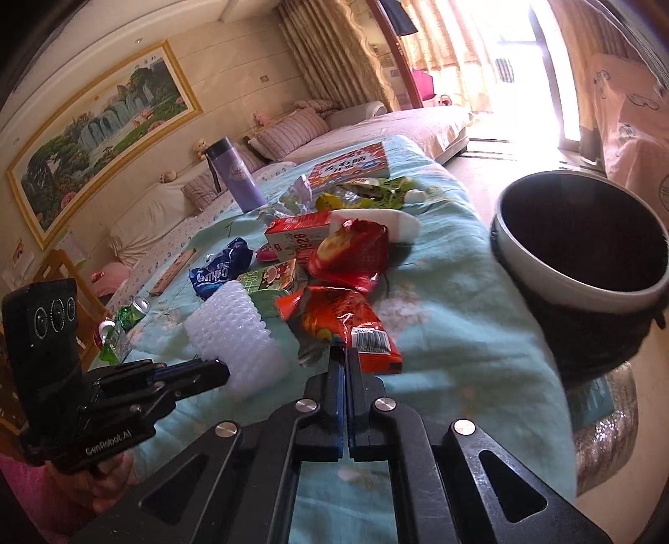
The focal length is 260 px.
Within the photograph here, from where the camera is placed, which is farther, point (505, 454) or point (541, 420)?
point (541, 420)

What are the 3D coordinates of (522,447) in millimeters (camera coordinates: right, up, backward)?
(92, -81, -86)

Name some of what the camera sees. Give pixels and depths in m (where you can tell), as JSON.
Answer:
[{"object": "bin", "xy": [585, 268]}, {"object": "red wrapper", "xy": [347, 326], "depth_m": 0.125}]

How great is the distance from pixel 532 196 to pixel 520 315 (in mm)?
178

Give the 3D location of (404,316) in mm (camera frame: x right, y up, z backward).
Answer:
(49, -22, -191)

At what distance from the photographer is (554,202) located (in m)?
0.22

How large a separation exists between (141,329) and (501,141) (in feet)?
8.42

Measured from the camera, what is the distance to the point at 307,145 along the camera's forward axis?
1939 mm

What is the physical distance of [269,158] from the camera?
208.0 cm

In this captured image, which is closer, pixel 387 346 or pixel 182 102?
pixel 387 346

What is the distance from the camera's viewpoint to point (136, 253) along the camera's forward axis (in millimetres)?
1668

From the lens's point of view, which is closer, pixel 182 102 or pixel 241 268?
pixel 241 268

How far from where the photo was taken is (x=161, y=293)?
1.586ft

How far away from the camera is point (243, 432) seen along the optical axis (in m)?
0.07

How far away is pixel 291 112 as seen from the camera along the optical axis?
7.687 ft

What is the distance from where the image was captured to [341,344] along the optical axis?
118 mm

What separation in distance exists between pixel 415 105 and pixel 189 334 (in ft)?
8.77

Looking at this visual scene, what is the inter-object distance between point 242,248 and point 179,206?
6.789ft
